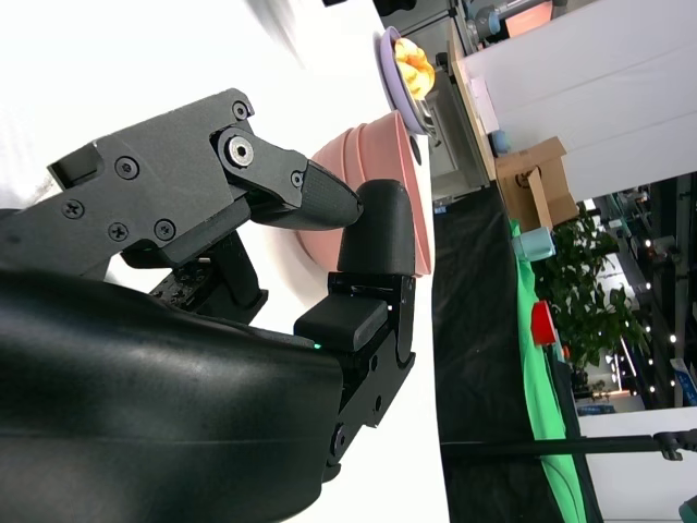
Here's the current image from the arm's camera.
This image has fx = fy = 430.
What's the spatial distance between pixel (318, 26) and pixel (680, 233), in inches? Reply in plain English. 199.5 in or so.
What's the spatial distance between pixel (634, 162) and the purple plate at (391, 64), in inches? Reply in plain English. 78.2 in or so.
What's the spatial distance between the stacked bowls at (376, 146) and pixel (261, 254), in inches? Reply in plain English. 4.3 in or so.
What's the spatial distance between pixel (561, 65) and pixel (491, 157), in inches? Reply in plain English. 19.6 in or so.
